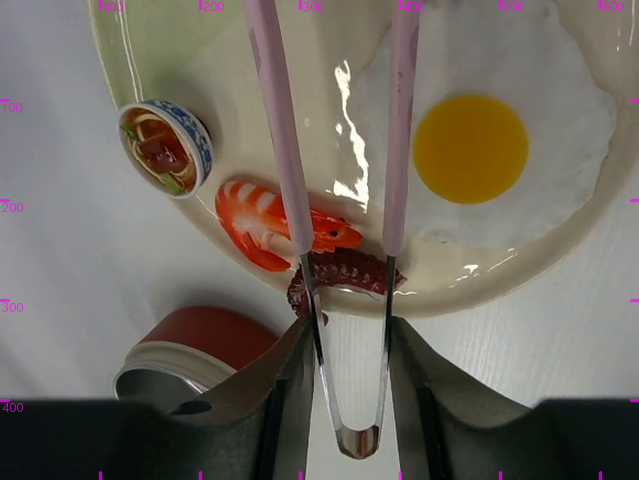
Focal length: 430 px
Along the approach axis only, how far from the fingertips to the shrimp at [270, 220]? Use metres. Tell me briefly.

Roughly 0.057 meters.

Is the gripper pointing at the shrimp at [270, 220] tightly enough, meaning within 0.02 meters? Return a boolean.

False

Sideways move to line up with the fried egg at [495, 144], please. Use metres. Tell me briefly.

0.049 meters to the right, more or less.

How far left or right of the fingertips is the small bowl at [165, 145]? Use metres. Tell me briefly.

0.075 meters to the left.

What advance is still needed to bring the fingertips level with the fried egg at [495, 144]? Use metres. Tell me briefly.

About 0.044 meters along the axis.

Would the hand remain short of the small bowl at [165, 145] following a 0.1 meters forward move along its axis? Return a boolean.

False

